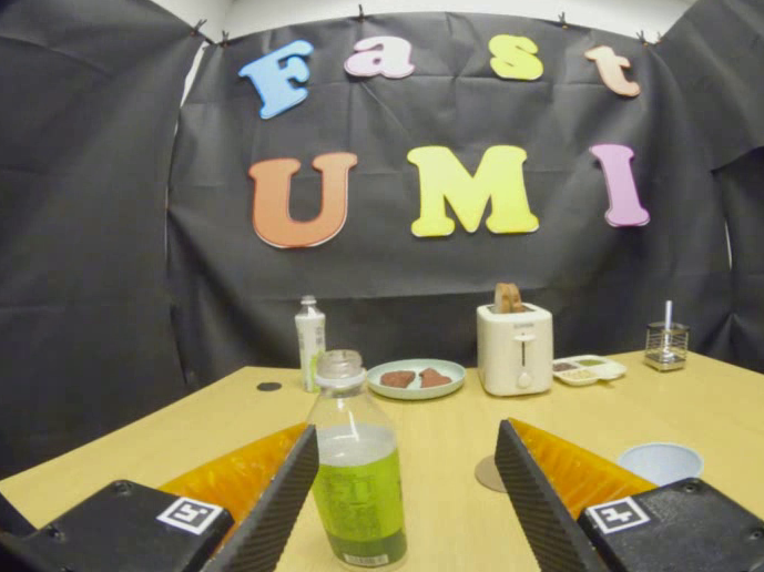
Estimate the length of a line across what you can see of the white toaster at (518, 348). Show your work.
Real size ≈ 13.8 cm
Endpoints: (477, 350), (552, 348)
Size in pixels = √((552 − 477)² + (350 − 348)²) = 75 px
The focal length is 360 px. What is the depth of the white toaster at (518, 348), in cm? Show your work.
Distance from the camera = focal length × real size / size in pixels = 360 × 13.8 / 75 = 66.2 cm
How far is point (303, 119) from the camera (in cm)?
97.6
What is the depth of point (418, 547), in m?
0.222
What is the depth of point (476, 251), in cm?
95.6
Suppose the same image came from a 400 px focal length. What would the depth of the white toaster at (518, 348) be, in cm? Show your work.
Distance from the camera = focal length × real size / size in pixels = 400 × 13.8 / 75 = 73.6 cm
